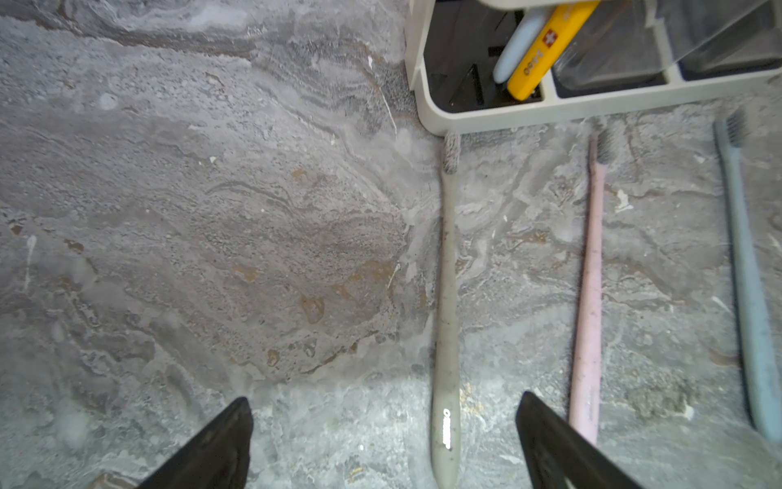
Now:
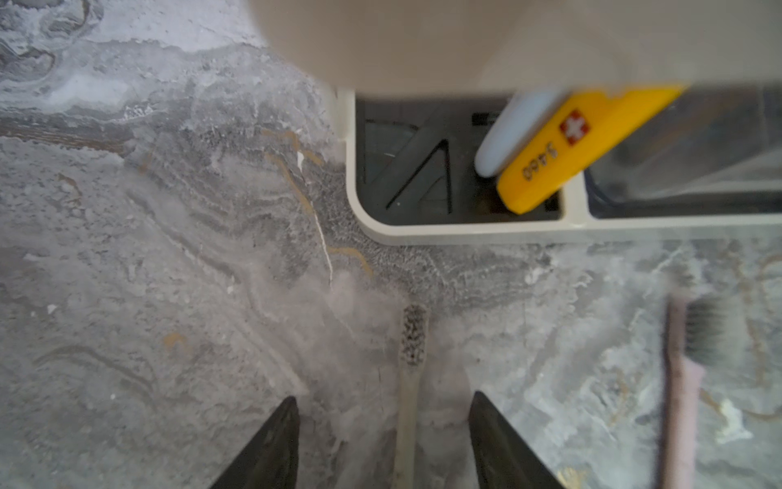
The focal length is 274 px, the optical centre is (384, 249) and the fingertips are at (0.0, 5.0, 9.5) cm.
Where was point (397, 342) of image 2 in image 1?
[438, 167]
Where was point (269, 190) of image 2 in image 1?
[352, 80]
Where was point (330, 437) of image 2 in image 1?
[403, 224]
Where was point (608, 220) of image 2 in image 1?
[565, 99]
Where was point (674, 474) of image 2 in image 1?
[592, 228]
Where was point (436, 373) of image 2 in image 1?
[462, 184]
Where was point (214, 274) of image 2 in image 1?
[321, 133]
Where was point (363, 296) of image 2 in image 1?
[416, 142]
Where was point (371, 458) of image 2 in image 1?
[427, 233]
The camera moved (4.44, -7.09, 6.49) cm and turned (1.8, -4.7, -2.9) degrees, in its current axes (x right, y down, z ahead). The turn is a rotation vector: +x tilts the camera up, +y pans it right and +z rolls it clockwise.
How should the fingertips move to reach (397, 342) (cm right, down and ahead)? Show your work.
Same point in image 1: (438, 167)
Lens distortion: small, but non-square pixels can throw off triangulation
Estimated depth ≈ 10.0 cm
Right of the camera ≈ 0.5 cm
Down from the camera ≈ 3.2 cm
Offset = (right, down, depth) − fingertips = (0.5, 3.2, 10.0) − (0.0, 5.0, 9.5) = (0.5, -1.8, 0.5) cm
Between the fingers? maybe
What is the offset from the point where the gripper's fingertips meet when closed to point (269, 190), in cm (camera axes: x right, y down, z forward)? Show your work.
Same point in image 1: (352, 80)
Lens distortion: small
Corrected for the turn = (352, 80) rotated by (-1.8, 4.7, 2.9) degrees = (383, 92)
Disparity in x = 383 − 269 = 114 px
Pixels from centre = 383 − 384 = -1 px
Depth = (focal length × move right − pixels from centre × move ahead) ÷ disparity = (274 × 4.44 − (-1) × 6.49) ÷ 114 = (1216.56 − (-6.49)) ÷ 114 = 1223.05 ÷ 114 = 10.7 cm
Right of the camera = (x − centre x) × depth ÷ focal length = (269 − 384) × 10.7 ÷ 274 = -4.5 cm
Down from the camera = (y − centre y) × depth ÷ focal length = (190 − 249) × 10.7 ÷ 274 = -2.3 cm
Offset = (right, down, depth) − fingertips = (-4.5, -2.3, 10.7) − (0.0, 5.0, 9.5) = (-4.5, -7.3, 1.2) cm
Between the fingers? no
